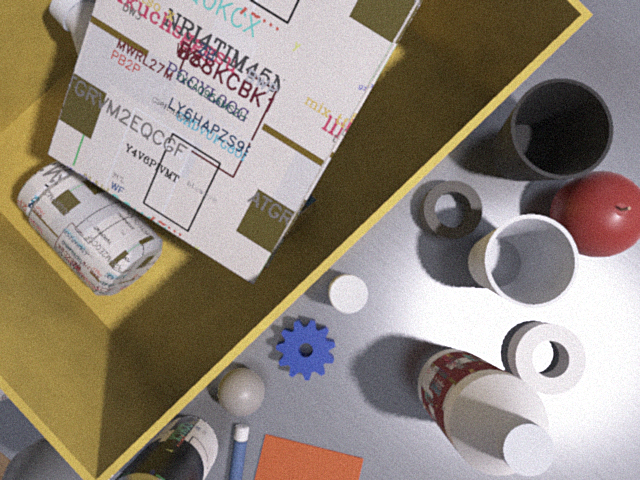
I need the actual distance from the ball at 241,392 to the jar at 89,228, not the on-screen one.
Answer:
17.8 cm.
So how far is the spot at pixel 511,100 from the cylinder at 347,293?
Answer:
24.0 cm.
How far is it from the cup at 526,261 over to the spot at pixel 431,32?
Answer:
22.0 cm.
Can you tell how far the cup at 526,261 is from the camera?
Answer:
45.1 cm.
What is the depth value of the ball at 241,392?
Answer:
41.7 cm.
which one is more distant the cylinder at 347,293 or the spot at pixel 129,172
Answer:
The cylinder at 347,293.
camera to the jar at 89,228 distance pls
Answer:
39.3 cm.
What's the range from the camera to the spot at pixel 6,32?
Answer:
38.3 cm.
